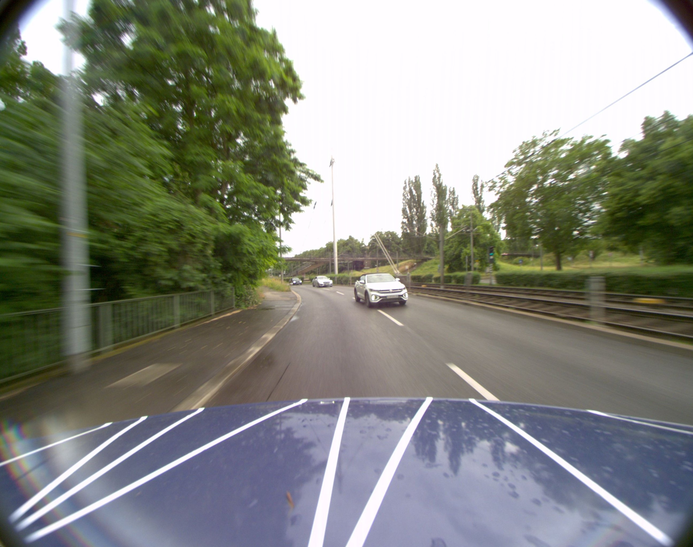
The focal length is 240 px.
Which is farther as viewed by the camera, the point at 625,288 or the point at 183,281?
the point at 625,288

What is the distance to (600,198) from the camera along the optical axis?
21651 millimetres

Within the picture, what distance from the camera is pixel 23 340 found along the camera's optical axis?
13.3ft

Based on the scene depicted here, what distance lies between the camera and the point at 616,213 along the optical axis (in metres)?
18.7

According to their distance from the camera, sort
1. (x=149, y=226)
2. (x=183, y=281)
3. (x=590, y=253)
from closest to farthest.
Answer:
(x=149, y=226) < (x=183, y=281) < (x=590, y=253)

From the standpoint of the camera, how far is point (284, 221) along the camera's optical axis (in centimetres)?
1598

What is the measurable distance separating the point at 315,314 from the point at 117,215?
694 centimetres

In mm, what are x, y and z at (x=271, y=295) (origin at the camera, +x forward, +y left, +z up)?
(20955, 6596, -1616)

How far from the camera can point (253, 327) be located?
778cm

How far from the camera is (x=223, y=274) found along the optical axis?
10.9 m

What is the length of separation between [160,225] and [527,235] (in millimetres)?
35504

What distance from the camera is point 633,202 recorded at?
1767 centimetres

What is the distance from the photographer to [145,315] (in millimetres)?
6134

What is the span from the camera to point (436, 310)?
9.67 m

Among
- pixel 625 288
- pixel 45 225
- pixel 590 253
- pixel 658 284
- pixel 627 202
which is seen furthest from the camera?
pixel 590 253

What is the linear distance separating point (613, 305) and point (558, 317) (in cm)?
378

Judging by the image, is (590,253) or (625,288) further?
(590,253)

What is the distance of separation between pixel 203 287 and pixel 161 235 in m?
2.59

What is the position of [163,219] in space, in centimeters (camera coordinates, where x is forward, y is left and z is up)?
(665, 503, 154)

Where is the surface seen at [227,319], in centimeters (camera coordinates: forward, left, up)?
(932, 462, -166)

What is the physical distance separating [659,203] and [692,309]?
15.8 meters

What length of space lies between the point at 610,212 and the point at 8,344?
29951 millimetres

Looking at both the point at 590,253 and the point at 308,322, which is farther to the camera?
the point at 590,253
